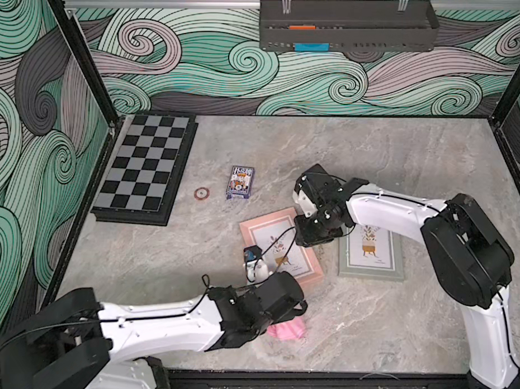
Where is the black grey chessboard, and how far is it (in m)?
(139, 182), 1.038 m
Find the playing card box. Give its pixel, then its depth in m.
(239, 187), 1.051 m
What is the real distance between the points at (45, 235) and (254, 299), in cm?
59.3
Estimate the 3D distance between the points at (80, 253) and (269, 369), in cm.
51.3
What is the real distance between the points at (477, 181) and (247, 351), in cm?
72.9
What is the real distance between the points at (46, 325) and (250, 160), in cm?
72.7
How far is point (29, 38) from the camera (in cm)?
88.5
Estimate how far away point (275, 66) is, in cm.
115.0
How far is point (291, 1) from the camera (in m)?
0.956
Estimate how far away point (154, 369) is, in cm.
65.5
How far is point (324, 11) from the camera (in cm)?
97.3
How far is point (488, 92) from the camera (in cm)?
121.3
